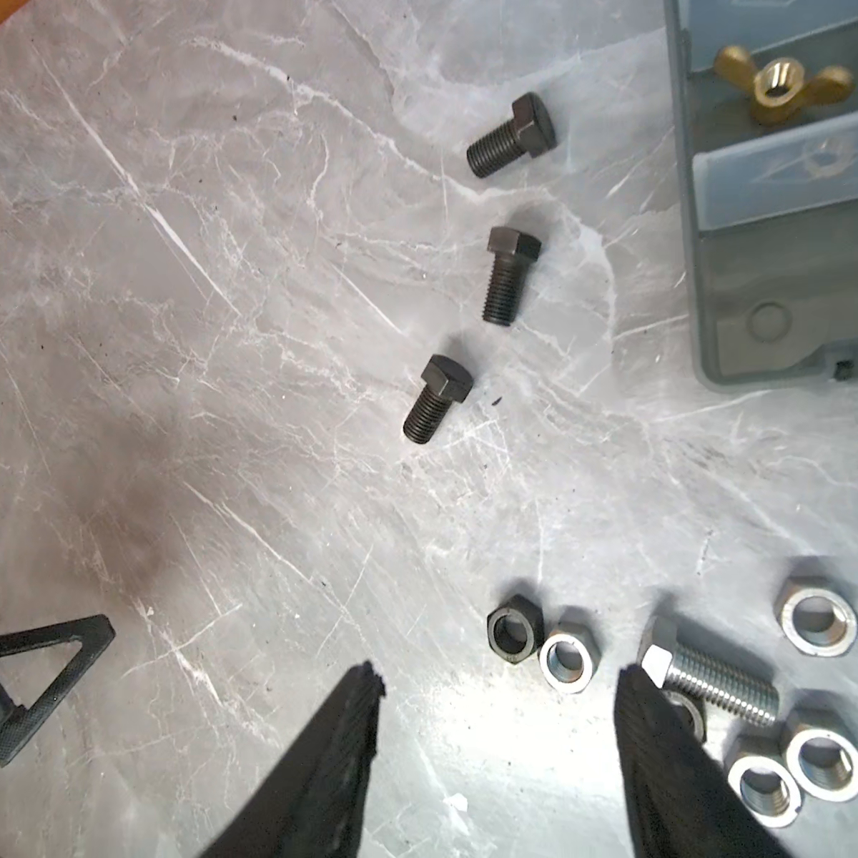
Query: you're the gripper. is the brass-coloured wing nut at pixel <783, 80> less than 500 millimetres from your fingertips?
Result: Yes
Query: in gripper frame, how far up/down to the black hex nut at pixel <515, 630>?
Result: Down by 100 millimetres
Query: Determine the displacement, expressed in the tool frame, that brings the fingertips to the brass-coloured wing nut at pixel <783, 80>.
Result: Right by 114 millimetres, up by 113 millimetres, forward by 158 millimetres
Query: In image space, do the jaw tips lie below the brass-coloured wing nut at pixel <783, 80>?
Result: Yes
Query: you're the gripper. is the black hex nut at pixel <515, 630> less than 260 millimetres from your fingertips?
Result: Yes
